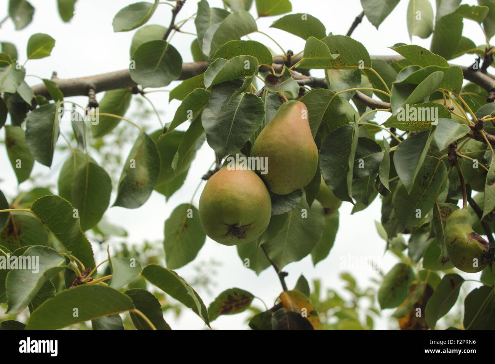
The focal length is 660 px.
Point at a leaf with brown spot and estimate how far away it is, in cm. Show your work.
Location: (230, 303)
Edges: (208, 312), (251, 294)
Span in pixels = sqrt((251 - 208)^2 + (312 - 294)^2) = 47 px
True span ≈ 5.4 cm
Distance from the camera = focal length * true span / span in pixels = 660 * 5.4 / 47 = 75.8 cm
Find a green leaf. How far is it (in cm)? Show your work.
Location: (84, 305)
Edges: (27, 320), (128, 296)
Span in pixels = sqrt((128 - 27)^2 + (320 - 296)^2) = 104 px
True span ≈ 7.4 cm
Distance from the camera = focal length * true span / span in pixels = 660 * 7.4 / 104 = 47.0 cm
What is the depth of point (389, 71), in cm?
70.5
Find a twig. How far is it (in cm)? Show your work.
Location: (277, 270)
Edges: (262, 245), (288, 289)
Span in pixels = sqrt((288 - 262)^2 + (289 - 245)^2) = 51 px
True span ≈ 6.0 cm
Distance from the camera = focal length * true span / span in pixels = 660 * 6.0 / 51 = 77.6 cm
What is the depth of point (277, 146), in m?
0.55
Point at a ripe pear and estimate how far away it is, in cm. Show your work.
Location: (287, 149)
Edges: (285, 194), (289, 101)
Span in pixels = sqrt((289 - 285)^2 + (194 - 101)^2) = 93 px
True span ≈ 7.8 cm
Distance from the camera = focal length * true span / span in pixels = 660 * 7.8 / 93 = 55.4 cm
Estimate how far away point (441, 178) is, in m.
0.61
